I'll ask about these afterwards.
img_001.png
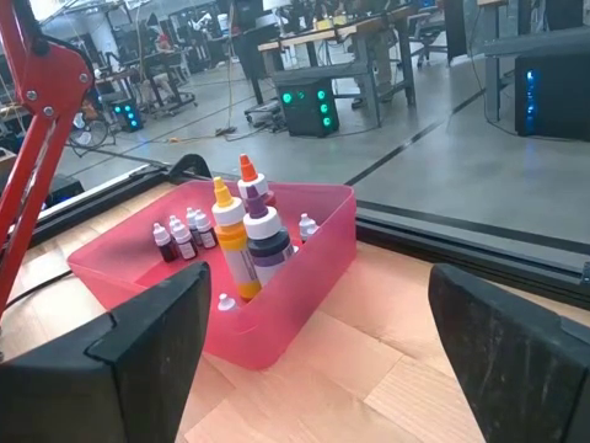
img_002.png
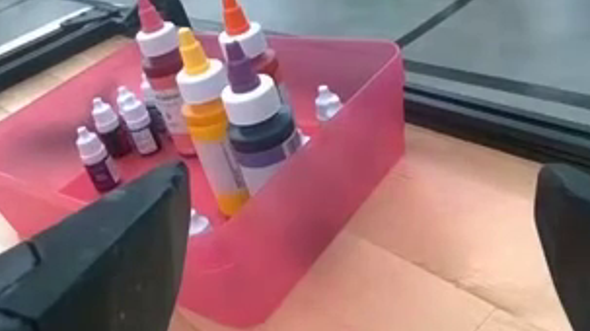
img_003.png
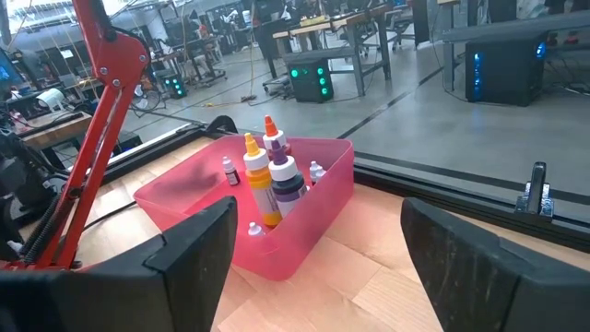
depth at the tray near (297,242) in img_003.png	0.3 meters
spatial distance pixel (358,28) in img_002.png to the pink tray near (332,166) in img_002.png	2.1 meters
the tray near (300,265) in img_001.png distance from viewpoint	0.3 meters
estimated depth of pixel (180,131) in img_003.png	0.8 meters
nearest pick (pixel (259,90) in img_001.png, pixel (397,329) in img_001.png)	pixel (397,329) in img_001.png
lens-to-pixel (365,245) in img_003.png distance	0.3 meters
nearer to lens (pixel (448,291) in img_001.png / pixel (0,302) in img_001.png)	pixel (448,291) in img_001.png
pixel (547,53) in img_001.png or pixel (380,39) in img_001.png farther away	pixel (380,39) in img_001.png
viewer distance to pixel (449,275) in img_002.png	0.3 meters
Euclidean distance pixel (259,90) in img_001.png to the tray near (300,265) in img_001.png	3.4 meters
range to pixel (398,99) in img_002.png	0.4 meters
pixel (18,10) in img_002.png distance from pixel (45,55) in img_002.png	2.7 meters
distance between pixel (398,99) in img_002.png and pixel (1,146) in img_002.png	0.3 meters
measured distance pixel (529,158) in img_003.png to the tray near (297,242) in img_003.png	1.8 meters
